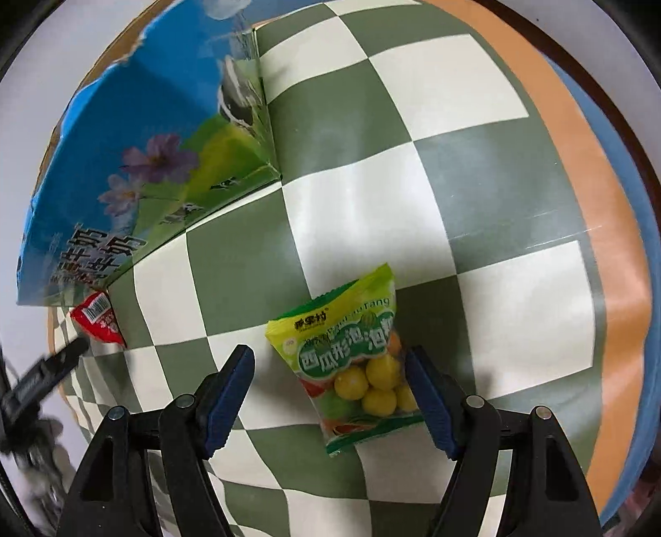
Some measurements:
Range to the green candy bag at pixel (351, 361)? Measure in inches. 4.2 in
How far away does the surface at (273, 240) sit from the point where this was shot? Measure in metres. 0.138 m
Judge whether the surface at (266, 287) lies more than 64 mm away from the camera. Yes
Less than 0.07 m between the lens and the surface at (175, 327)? No
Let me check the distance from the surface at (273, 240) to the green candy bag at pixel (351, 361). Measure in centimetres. 7.5 cm
